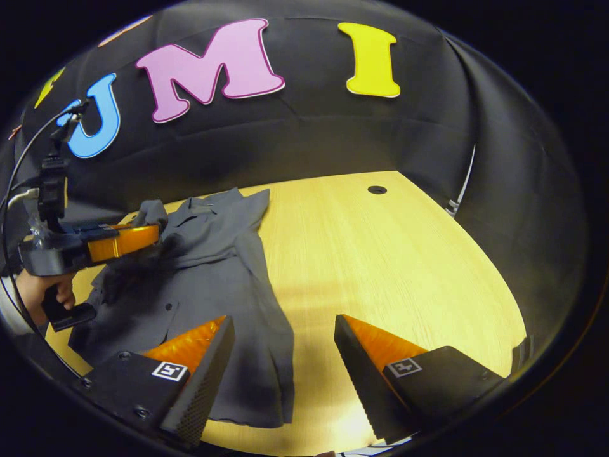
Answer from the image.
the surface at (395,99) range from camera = 42.9cm
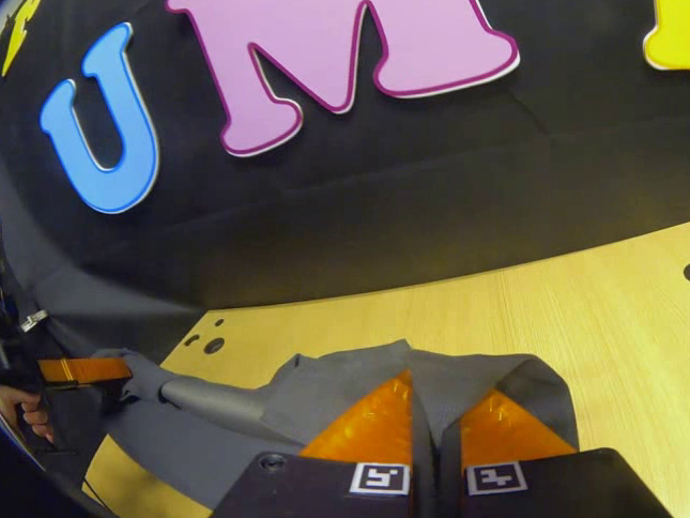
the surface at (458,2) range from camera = 23.4cm
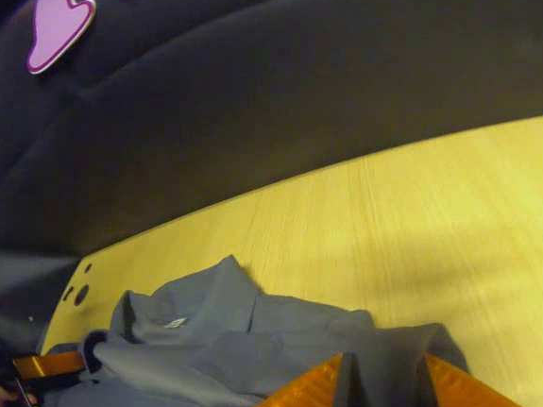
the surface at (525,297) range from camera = 13.3cm
